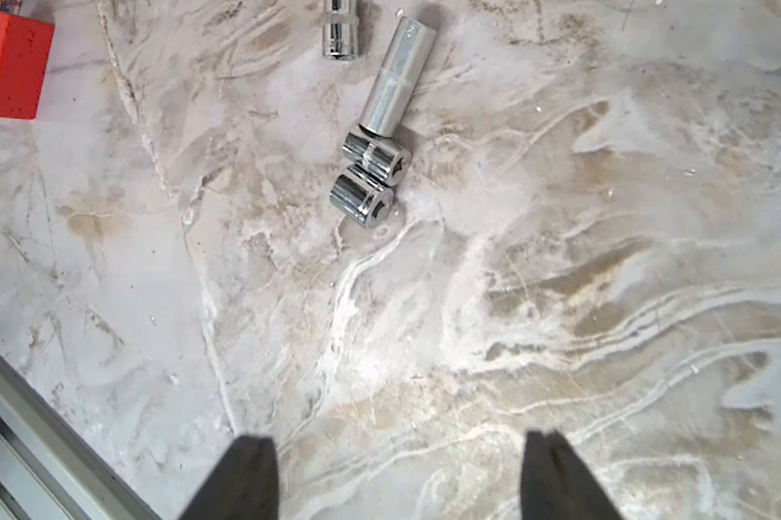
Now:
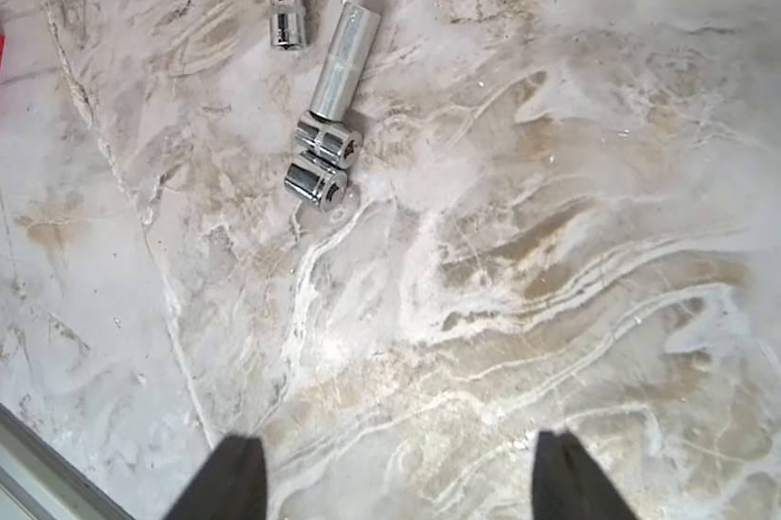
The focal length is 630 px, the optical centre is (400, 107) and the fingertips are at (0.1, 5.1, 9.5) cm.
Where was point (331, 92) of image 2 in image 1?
[382, 106]
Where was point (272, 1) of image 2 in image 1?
[325, 9]
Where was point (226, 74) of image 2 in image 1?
[275, 79]
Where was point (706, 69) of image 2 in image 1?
out of view
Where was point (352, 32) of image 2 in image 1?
[407, 47]
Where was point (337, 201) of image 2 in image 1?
[382, 217]
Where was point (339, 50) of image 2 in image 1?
[393, 64]
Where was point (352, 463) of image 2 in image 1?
[384, 486]
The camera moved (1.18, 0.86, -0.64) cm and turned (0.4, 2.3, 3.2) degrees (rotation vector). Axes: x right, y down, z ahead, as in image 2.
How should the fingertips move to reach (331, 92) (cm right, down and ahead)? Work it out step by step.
In image 1: (382, 106)
Lens distortion: small
With the camera's turn undone = (382, 106) rotated by (-0.4, -2.3, -3.2) degrees = (357, 112)
Shift in x = 357 - 331 = 26 px
Pixels from centre = 357 - 400 = -43 px
Depth = (focal length · move right - pixels from centre · move ahead) / shift = (630 · 1.18 - (-43) · (-0.64)) / 26 = (743.4 - 27.52) / 26 = 715.88 / 26 = 27.5 cm
Right of the camera = (x - centre x) · depth / focal length = (331 - 400) · 27.5 / 630 = -3.0 cm
Down from the camera = (y - centre y) · depth / focal length = (92 - 107) · 27.5 / 630 = -0.7 cm
Offset = (right, down, depth) - fingertips = (-3.0, -0.7, 27.5) - (0.1, 5.1, 9.5) = (-3.1, -5.8, 18.0) cm
If I closed now, would that point be between the fingertips? no
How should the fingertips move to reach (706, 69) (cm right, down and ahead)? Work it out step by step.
In image 1: out of view, so can't triangulate
Depth ≈ 22.6 cm
Right of the camera = (x - centre x) · depth / focal length = (706 - 400) · 22.6 / 630 = 11.0 cm
Down from the camera = (y - centre y) · depth / focal length = (69 - 107) · 22.6 / 630 = -1.4 cm
Offset = (right, down, depth) - fingertips = (11.0, -1.4, 22.6) - (0.1, 5.1, 9.5) = (10.9, -6.5, 13.1) cm
If I closed now, would that point be between the fingertips? no
